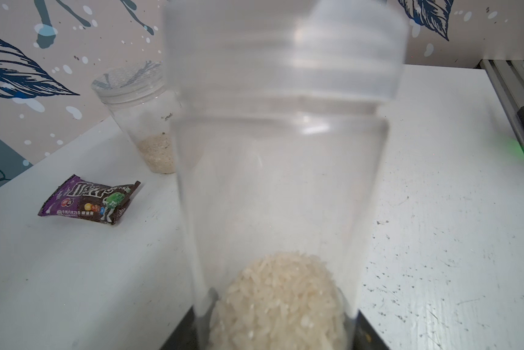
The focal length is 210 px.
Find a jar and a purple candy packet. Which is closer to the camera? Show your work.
Jar: pixel (130, 89), depth: about 22.3 cm
Purple candy packet: pixel (82, 199), depth: about 26.0 cm
Compare the depths: 22.3 < 26.0
Closer to the camera: jar
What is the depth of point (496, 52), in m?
0.438
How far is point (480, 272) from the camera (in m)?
0.187
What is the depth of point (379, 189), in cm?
26.0
